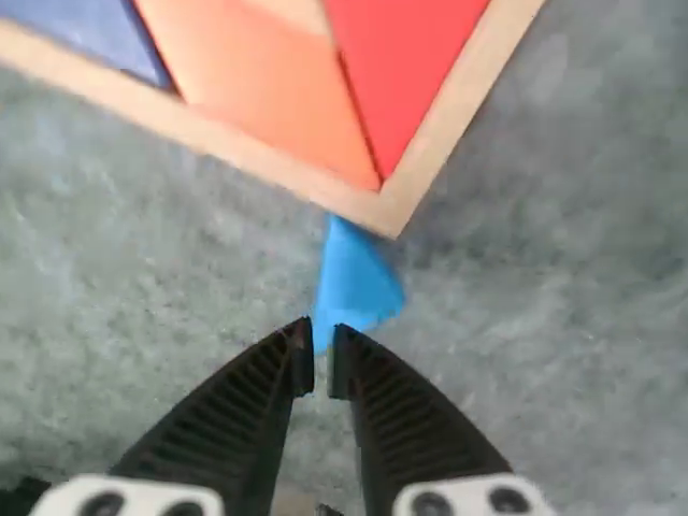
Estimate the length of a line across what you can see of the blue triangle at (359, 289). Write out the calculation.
Physical span ≈ 2.3 cm
Edge pixels: (320, 283), (404, 296)
Span in pixels = √((404 − 320)² + (296 − 283)²) = 85 px
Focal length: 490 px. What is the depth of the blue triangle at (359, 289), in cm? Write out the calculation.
Distance = focal length × physical span ÷ span in pixels = 490 × 2.3 ÷ 85 = 13.3 cm
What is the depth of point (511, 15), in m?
0.099
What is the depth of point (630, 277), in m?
0.137
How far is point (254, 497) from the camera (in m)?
0.081
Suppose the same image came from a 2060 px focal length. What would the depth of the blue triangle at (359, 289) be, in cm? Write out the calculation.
Distance = focal length × physical span ÷ span in pixels = 2060 × 2.3 ÷ 85 = 55.7 cm
